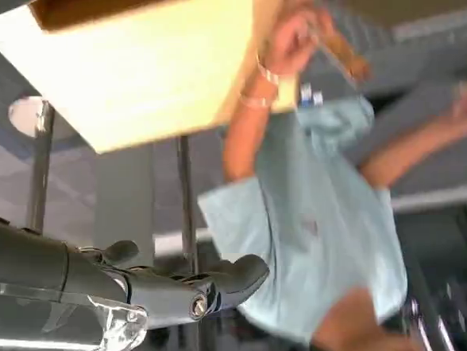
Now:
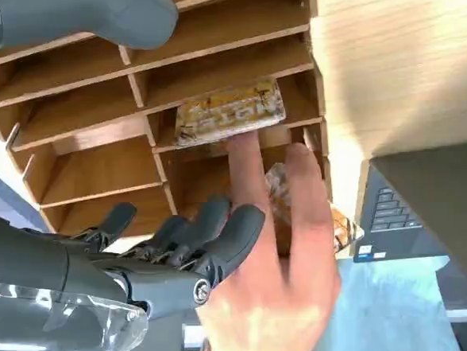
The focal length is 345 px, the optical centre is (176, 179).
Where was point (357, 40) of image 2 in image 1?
out of view
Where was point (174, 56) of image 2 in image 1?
out of view
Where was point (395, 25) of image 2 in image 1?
out of view
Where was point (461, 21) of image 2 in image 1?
out of view
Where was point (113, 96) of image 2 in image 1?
out of view
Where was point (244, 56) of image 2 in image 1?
out of view
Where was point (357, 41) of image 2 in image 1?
out of view
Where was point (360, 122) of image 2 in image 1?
out of view
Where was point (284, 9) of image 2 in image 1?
out of view
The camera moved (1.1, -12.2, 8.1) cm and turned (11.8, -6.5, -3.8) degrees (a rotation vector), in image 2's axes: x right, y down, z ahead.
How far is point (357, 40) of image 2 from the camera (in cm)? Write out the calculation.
In image 1: out of view, so can't triangulate
Depth by eye ≈ 26.6 cm
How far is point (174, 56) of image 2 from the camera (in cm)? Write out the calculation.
In image 1: out of view, so can't triangulate
Depth by eye ≈ 19.6 cm
